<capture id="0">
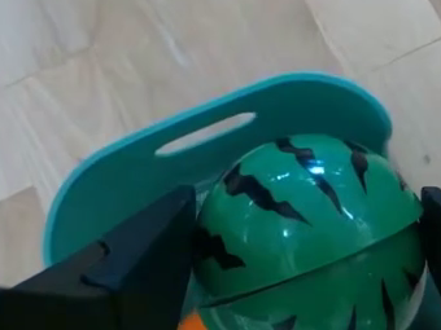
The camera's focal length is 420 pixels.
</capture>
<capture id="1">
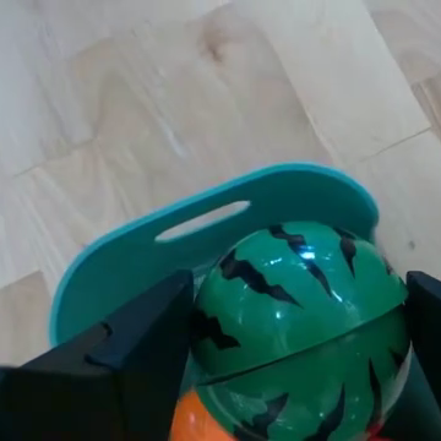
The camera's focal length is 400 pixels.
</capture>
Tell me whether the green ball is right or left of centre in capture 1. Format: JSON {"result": "right"}
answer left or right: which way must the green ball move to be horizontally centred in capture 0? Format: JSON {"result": "left"}
